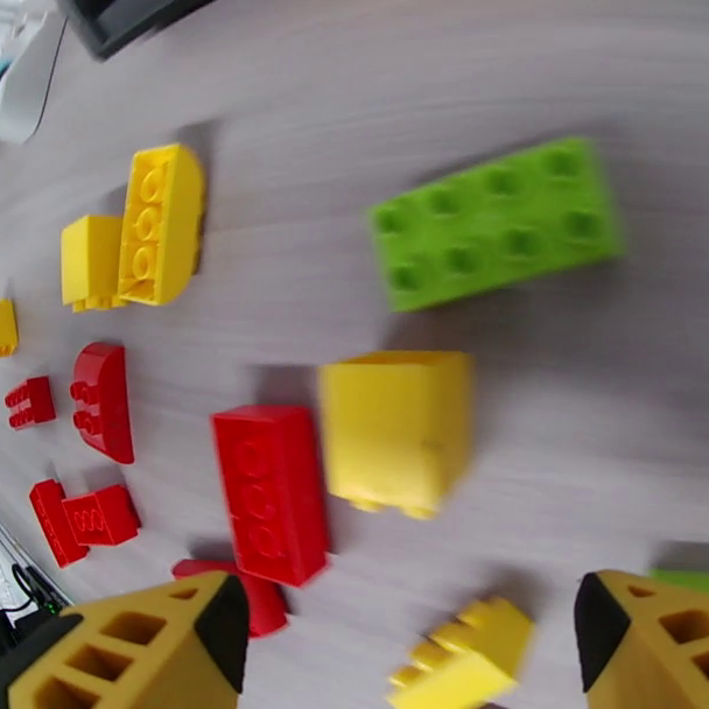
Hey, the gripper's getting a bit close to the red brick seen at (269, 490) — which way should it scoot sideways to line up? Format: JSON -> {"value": "left"}
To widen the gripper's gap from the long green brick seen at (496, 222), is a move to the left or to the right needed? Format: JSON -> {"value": "left"}
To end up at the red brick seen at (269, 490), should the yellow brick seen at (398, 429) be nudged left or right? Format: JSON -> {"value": "left"}
